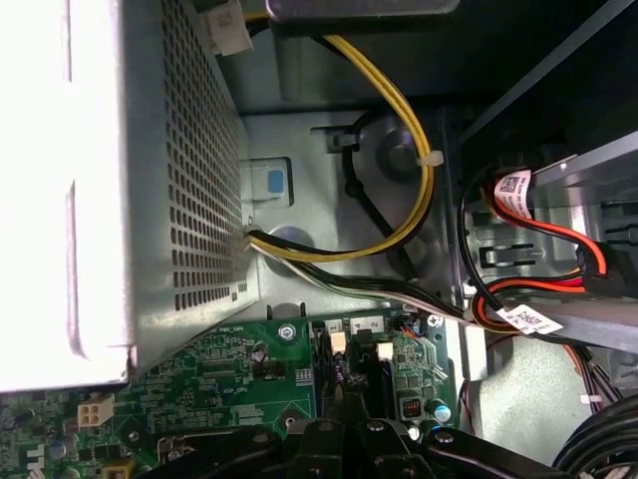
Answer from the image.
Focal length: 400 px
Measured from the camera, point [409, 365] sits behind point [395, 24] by 5.2 inches.
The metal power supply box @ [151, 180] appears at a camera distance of 2.6 inches.
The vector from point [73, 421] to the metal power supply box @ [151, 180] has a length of 6.9 inches.
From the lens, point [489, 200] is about 6.3 inches away.
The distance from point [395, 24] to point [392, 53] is 4.1 inches.
